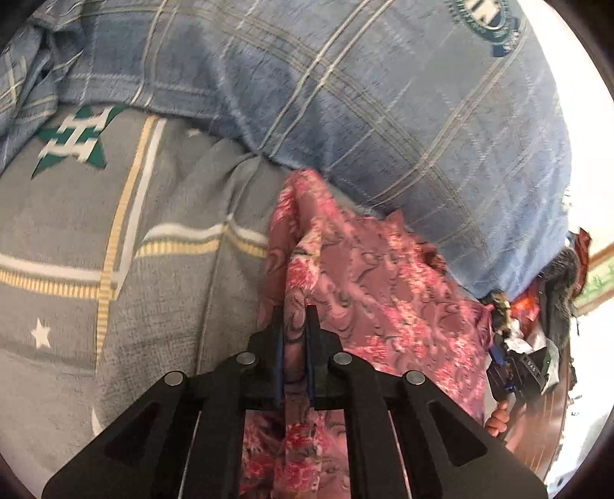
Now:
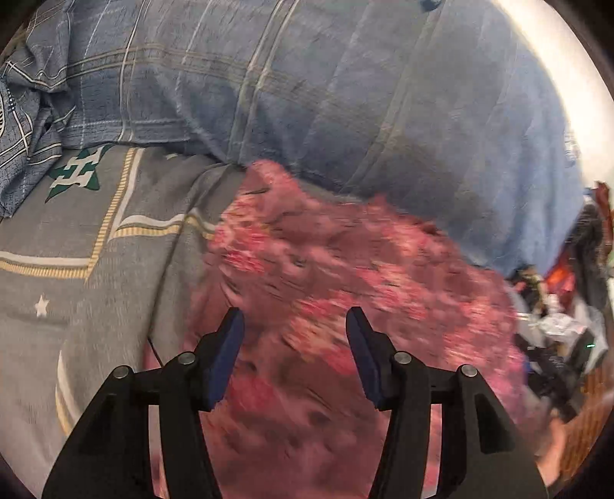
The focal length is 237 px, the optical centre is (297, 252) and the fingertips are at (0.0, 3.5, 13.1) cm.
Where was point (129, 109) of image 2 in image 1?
[154, 67]
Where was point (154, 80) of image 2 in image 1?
[198, 39]
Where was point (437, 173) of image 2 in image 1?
[453, 205]
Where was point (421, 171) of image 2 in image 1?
[440, 201]
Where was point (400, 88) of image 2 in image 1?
[449, 122]
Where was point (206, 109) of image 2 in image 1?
[251, 90]
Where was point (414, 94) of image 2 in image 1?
[459, 131]
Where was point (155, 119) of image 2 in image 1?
[184, 87]
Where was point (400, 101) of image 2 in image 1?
[444, 134]
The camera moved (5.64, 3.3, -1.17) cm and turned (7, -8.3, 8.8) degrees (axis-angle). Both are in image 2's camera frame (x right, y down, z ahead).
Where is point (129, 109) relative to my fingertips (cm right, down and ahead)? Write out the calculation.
Same point in image 1: (154, 67)
Lens distortion: too large to triangulate
Depth ≈ 15.8 cm
Right of the camera ≈ -16.8 cm
Down from the camera ≈ -14.4 cm
Offset = (right, down, depth) - fingertips = (-16.8, -14.4, 15.8) - (0.0, 3.5, 13.1) = (-16.8, -17.9, 2.7) cm
If I closed now, would that point be between the fingertips? no
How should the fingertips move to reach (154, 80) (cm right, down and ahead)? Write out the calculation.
Same point in image 1: (198, 39)
Lens distortion: too large to triangulate
Depth ≈ 14.6 cm
Right of the camera ≈ -13.5 cm
Down from the camera ≈ -16.3 cm
Offset = (right, down, depth) - fingertips = (-13.5, -16.3, 14.6) - (0.0, 3.5, 13.1) = (-13.5, -19.8, 1.5) cm
If I closed now, would that point be between the fingertips? no
